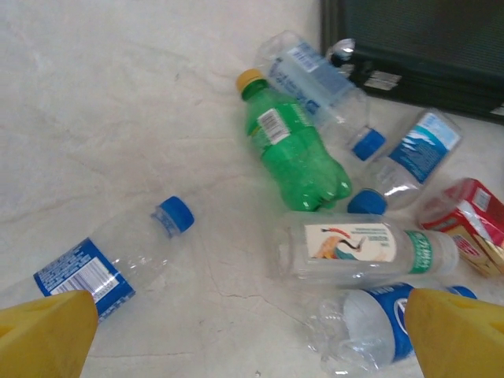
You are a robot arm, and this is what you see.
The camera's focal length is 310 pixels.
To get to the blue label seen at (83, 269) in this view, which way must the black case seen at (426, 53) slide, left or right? left
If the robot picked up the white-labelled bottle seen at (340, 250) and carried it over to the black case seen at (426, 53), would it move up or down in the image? up
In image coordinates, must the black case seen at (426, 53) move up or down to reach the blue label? down
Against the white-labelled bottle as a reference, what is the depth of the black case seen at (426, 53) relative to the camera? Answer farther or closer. farther
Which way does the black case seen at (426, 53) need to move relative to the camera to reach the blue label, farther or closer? closer
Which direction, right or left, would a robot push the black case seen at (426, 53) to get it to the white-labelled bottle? left
